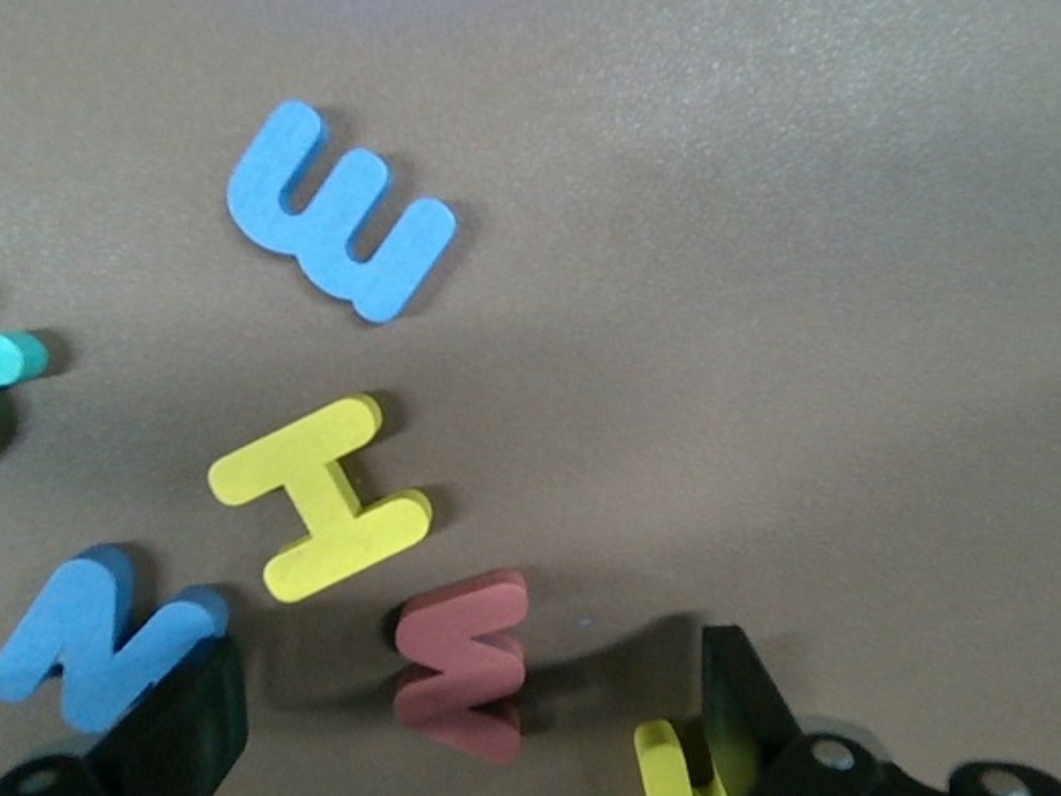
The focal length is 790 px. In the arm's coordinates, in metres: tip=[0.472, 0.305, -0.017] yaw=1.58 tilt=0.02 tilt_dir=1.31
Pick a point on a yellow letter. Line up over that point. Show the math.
Yellow letter: at (673, 774)
Where the gripper would land: (472, 638)
Offset right in the picture: about 0.039 m
Offset up in the picture: about -0.019 m
Picture right, in the arm's axes = (cos(yaw), sin(yaw)) = (cos(1.58), sin(1.58)) = (-0.009, 1.000)
Picture up, in the arm's axes = (-sin(yaw), cos(yaw)) = (-1.000, -0.009)
Move = offset right * picture right + offset up * picture up = 0.039 * (-0.009, 1.000) + (-0.019) * (-1.000, -0.009) = (0.019, 0.039) m
New position = tip + move = (0.472, 0.305) + (0.019, 0.039) = (0.491, 0.344) m
Length of the move = sqrt(0.019^2 + 0.039^2) = 0.043 m
Lined up before moving (within 0.02 m)? 0.043 >= 0.02, so no
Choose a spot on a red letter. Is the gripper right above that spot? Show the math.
Red letter: at (460, 643)
Where the gripper would land: (472, 638)
Offset right in the picture: about -0.001 m
Offset up in the picture: about 0.008 m
Picture right, in the arm's axes = (cos(yaw), sin(yaw)) = (cos(1.58), sin(1.58)) = (-0.009, 1.000)
Picture up, in the arm's axes = (-sin(yaw), cos(yaw)) = (-1.000, -0.009)
Move = offset right * picture right + offset up * picture up = -0.001 * (-0.009, 1.000) + 0.008 * (-1.000, -0.009) = (-0.008, -0.001) m
New position = tip + move = (0.472, 0.305) + (-0.008, -0.001) = (0.464, 0.304) m
Length of the move = sqrt((-0.008)^2 + (-0.001)^2) = 0.008 m
Lined up (within 0.02 m)? 0.008 < 0.02, so yes
